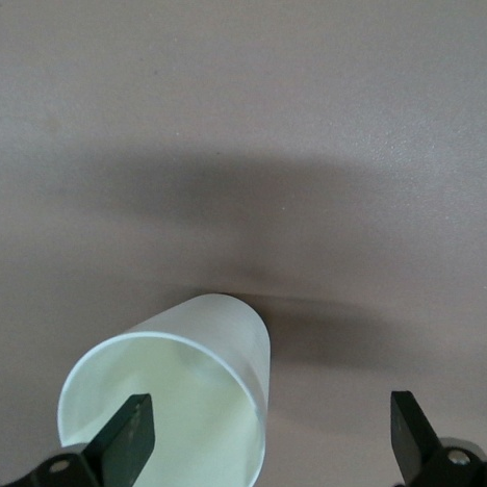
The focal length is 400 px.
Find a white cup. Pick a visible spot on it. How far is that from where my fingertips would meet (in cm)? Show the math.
Where the fingertips would meet: pixel (271, 398), depth ~ 16.4 cm
White cup: pixel (204, 429), depth ~ 18.7 cm
Ahead = object depth - fingertip depth = 18.7 - 16.4 = 2.3 cm
Right of the fingertips ~ -3.3 cm
Down from the fingertips ~ 2.4 cm
Distance = sqrt(ahead**2 + right**2 + down**2) = sqrt(2.3**2 + (-3.3)**2 + 2.4**2) = 4.7 cm
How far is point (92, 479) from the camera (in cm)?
9.7
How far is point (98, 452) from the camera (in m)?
0.113
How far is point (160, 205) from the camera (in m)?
0.206
